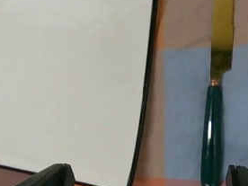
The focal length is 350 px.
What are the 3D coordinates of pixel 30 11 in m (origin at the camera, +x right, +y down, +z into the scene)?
(-0.082, -0.071, 0.328)

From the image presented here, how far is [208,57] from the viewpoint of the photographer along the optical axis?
10.34 inches

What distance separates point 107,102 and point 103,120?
0.015 metres

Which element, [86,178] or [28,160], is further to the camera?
[28,160]

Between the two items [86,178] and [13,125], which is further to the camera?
[13,125]

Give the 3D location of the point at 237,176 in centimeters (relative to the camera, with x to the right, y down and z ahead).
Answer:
(4.5, 3.3, 13.3)

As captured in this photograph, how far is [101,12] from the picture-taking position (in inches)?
11.80

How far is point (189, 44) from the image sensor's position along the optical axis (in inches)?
10.62

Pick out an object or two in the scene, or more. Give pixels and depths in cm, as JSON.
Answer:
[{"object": "knife", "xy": [216, 94], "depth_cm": 25.7}, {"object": "square white plate", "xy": [46, 49], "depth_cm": 32.1}]

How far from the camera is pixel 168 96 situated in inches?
10.88

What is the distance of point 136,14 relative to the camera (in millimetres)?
287

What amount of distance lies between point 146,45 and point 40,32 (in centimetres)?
10.1

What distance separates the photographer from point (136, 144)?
0.282m

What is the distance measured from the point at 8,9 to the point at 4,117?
0.098m

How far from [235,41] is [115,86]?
0.101 meters

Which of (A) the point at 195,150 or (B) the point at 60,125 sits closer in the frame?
(A) the point at 195,150

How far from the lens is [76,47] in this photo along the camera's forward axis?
1.014 feet

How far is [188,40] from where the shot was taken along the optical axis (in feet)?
0.886
